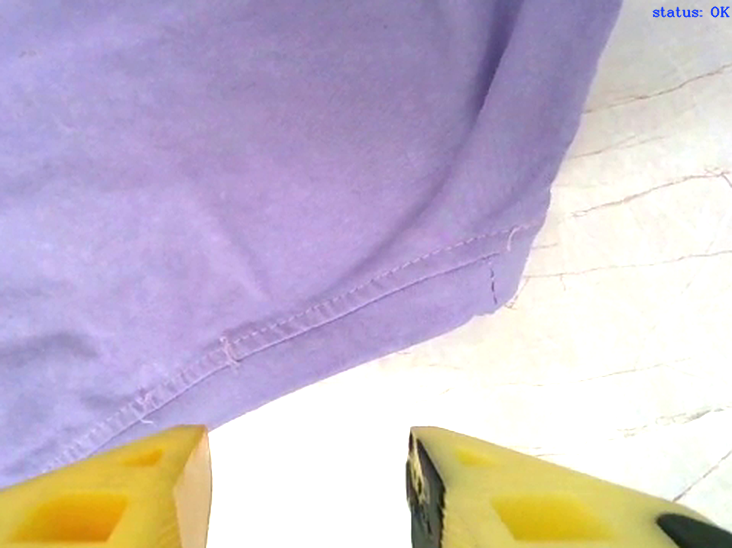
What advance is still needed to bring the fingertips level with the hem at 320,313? About 85 mm.
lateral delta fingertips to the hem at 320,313 Right: 5 mm.
